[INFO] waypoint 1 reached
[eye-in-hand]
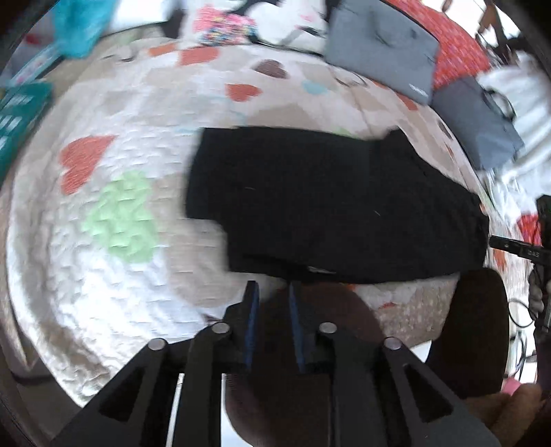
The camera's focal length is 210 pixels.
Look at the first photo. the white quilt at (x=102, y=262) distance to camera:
140mm.
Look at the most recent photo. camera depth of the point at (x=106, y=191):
160mm.
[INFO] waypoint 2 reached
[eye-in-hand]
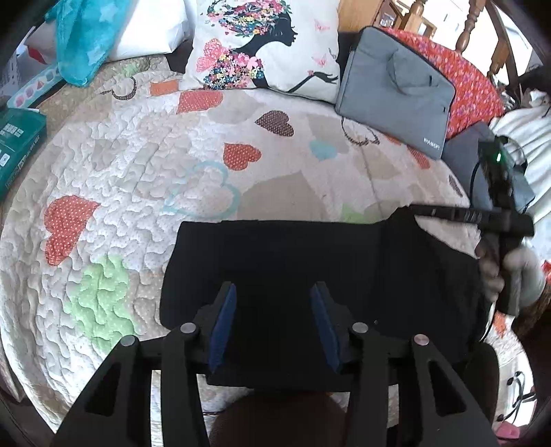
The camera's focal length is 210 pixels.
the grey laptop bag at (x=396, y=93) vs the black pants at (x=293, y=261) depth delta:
202mm.
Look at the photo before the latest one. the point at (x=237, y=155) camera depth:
203mm.
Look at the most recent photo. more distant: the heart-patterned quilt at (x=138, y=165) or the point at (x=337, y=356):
The heart-patterned quilt at (x=138, y=165).
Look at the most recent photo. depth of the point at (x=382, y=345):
63mm.
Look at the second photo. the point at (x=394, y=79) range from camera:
368mm.
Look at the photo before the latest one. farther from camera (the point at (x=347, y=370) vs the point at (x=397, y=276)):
The point at (x=397, y=276).
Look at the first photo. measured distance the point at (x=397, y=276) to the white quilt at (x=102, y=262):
310mm.
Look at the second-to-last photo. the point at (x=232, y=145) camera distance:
206mm.
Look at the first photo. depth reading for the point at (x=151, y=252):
160mm.
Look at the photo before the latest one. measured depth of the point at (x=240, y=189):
192mm.
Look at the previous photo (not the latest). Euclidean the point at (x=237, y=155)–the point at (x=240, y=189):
40mm.
